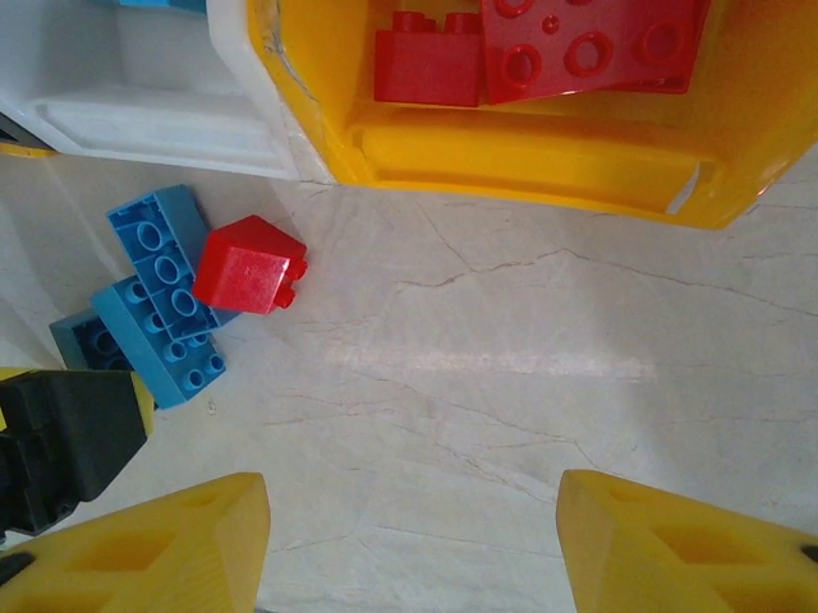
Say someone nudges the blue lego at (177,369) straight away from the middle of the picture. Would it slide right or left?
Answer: Left.
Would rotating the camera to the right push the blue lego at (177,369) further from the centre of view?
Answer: Yes.
